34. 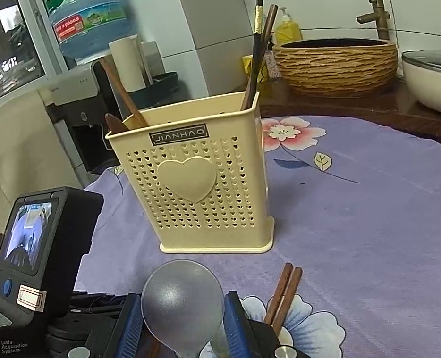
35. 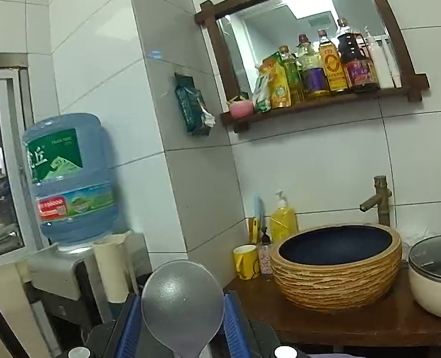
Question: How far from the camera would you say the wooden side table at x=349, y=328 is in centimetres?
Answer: approximately 55.6 cm

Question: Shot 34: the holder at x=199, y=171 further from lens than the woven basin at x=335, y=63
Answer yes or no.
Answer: no

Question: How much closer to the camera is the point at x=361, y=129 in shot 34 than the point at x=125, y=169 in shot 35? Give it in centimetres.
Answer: 37.7 cm

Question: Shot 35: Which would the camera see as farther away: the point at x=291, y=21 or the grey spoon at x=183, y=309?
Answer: the point at x=291, y=21

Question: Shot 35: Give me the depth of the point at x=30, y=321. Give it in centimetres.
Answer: approximately 76.3 cm

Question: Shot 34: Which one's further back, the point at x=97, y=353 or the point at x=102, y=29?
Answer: the point at x=102, y=29

